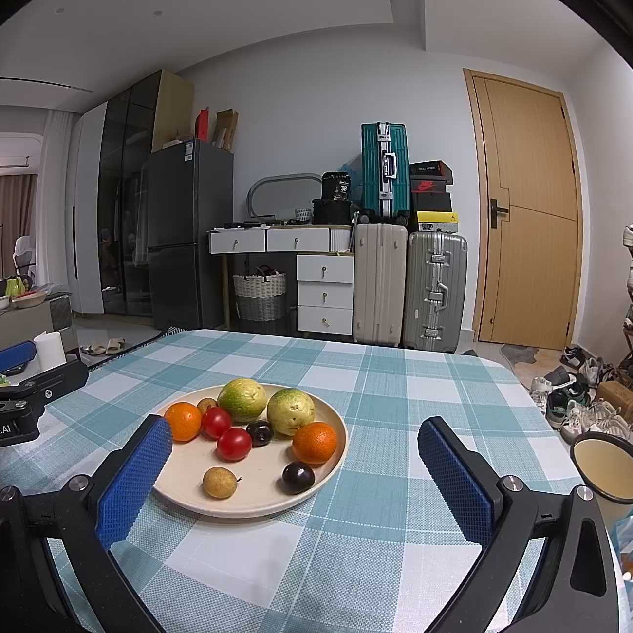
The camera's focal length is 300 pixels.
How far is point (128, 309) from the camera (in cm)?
246.0
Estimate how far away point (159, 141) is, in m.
1.897
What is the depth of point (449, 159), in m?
1.624
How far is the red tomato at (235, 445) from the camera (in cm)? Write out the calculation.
Physical size ~ 2.9 cm
Edges: (223, 433), (246, 456)
Size in the image = sqrt((246 - 223)**2 + (456 - 433)**2) = 33 px
Distance from the camera = focal length * physical size / size in the image = 300 * 2.9 / 33 = 26.4 cm
